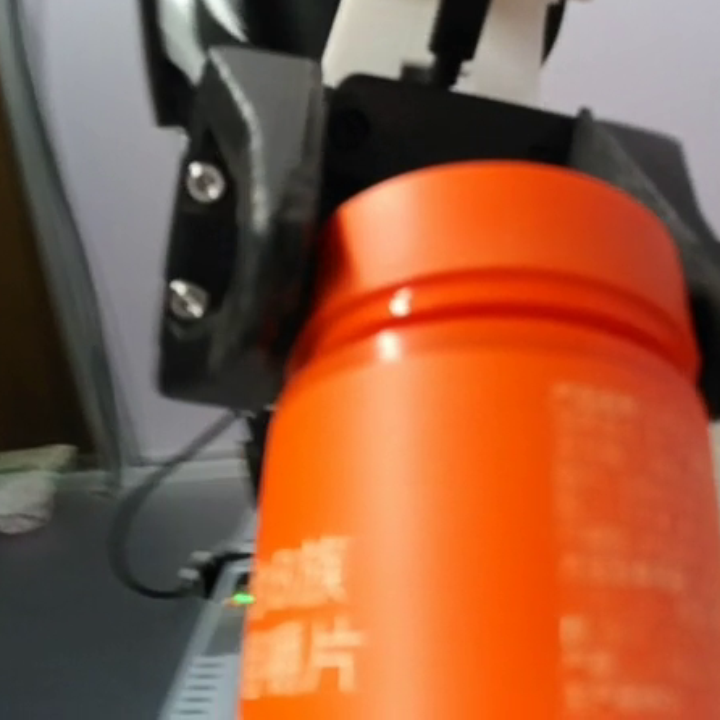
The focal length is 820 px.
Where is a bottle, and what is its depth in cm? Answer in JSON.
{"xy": [488, 538], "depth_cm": 6.5}
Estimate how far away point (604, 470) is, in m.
0.070
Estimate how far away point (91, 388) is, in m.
0.775
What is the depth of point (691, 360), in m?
0.093
